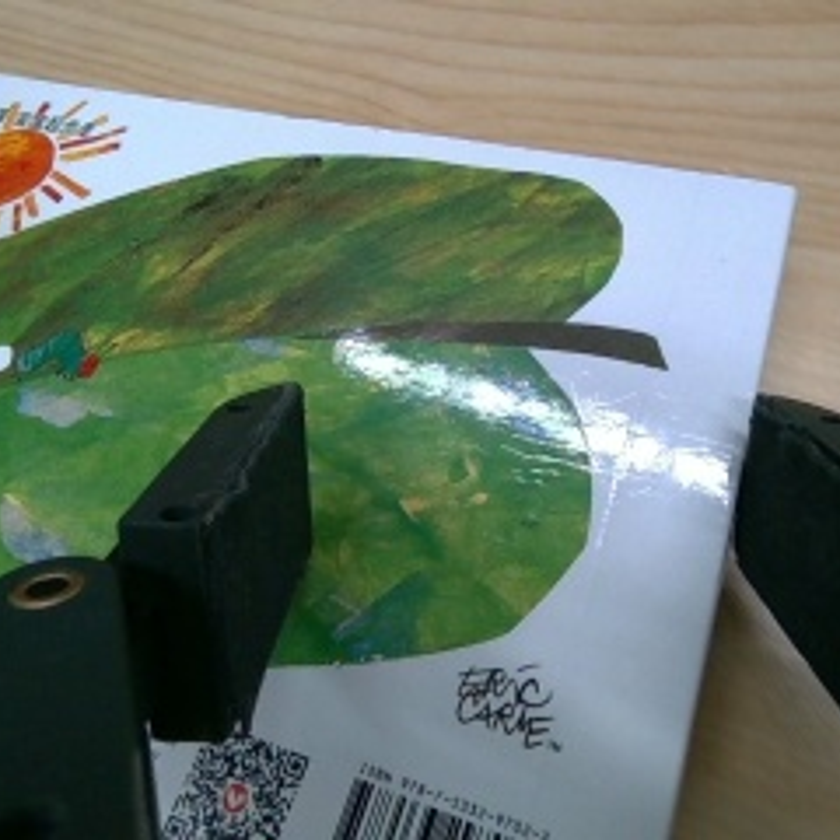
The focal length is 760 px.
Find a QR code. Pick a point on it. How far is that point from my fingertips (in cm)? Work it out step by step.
Where the fingertips would meet: at (521, 464), depth ≈ 11.2 cm
QR code: at (243, 782), depth ≈ 8.3 cm
Forward = object depth − fingertip depth = 8.3 − 11.2 = -2.9 cm
Right of the fingertips ≈ -3.3 cm
Down from the fingertips ≈ 3.3 cm
Straight-line distance = √(forward² + right² + down²) = √((-2.9)² + (-3.3)² + 3.3²) = 5.5 cm
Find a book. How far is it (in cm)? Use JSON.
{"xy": [103, 257], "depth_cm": 13.0}
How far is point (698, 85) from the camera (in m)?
0.16
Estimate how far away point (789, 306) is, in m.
0.13
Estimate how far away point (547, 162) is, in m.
0.12
